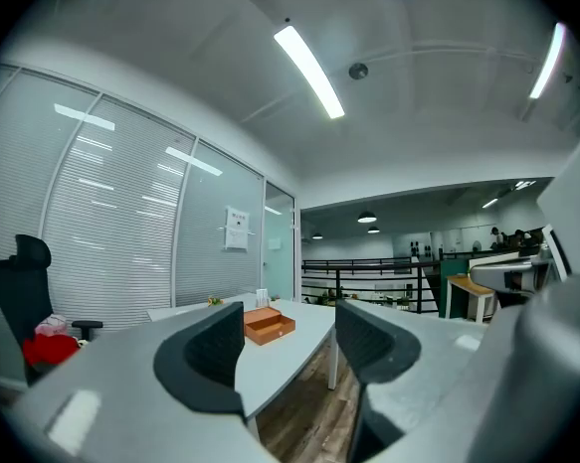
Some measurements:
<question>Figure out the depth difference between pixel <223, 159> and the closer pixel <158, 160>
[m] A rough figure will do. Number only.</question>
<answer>0.6</answer>
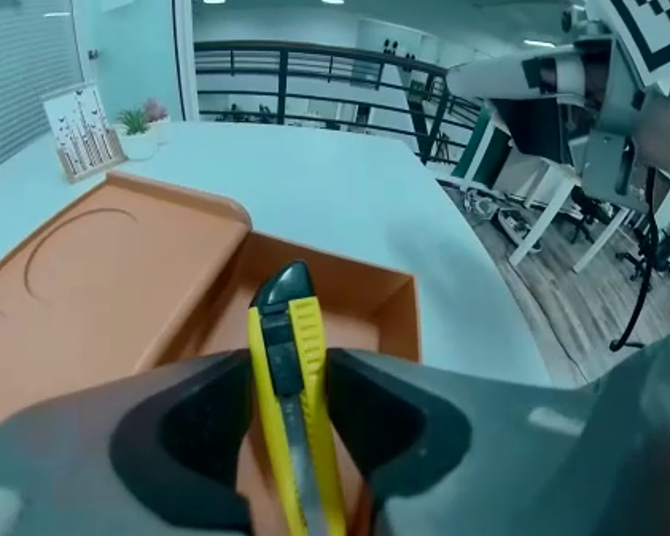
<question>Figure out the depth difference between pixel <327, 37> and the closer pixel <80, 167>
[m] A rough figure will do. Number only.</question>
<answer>4.0</answer>
